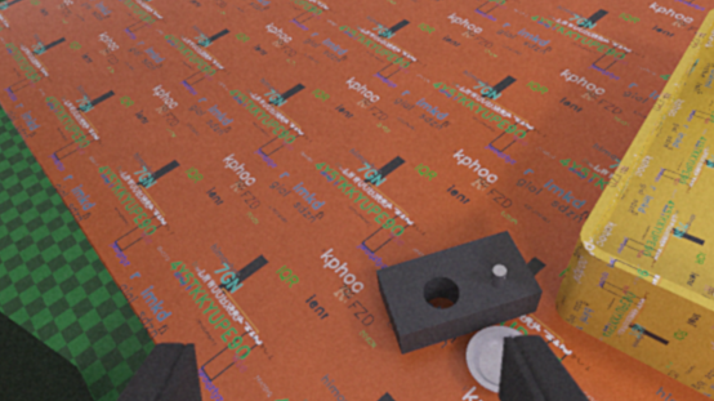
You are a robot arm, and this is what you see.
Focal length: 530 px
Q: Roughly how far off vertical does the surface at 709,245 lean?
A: Roughly 90 deg.
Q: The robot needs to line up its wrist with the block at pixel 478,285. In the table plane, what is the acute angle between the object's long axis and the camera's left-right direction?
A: Roughly 16 deg.
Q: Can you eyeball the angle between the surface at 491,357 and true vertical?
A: Roughly 90 deg.
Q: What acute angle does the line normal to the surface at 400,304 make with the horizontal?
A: Roughly 90 deg.
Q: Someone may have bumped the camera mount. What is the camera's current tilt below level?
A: Roughly 51 deg.
